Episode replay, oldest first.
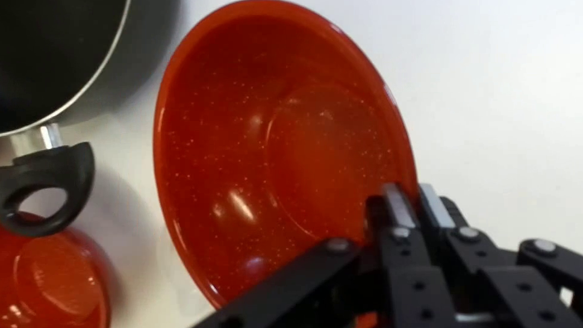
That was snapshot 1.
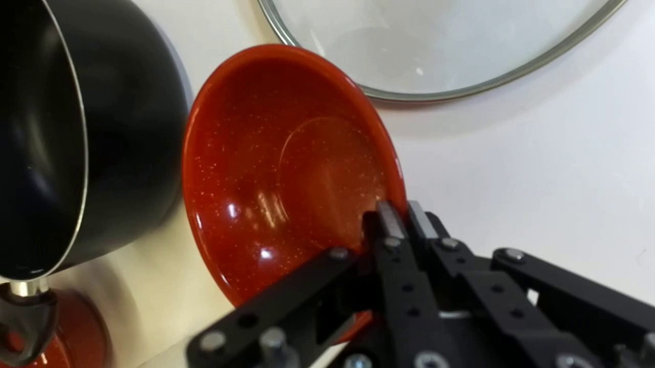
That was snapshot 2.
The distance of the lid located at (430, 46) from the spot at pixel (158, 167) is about 21.4 cm.
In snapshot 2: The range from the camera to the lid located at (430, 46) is 23.1 cm.
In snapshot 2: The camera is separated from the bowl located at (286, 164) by 25.6 cm.
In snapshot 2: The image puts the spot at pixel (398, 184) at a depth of 16.5 cm.
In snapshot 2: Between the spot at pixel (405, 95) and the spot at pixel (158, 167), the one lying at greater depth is the spot at pixel (158, 167).
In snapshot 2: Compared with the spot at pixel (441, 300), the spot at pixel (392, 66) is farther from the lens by 12.2 cm.
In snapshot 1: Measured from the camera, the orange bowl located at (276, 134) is 26.1 cm away.
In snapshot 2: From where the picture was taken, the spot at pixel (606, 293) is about 10.4 cm away.
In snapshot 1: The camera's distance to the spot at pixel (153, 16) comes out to 32.6 cm.
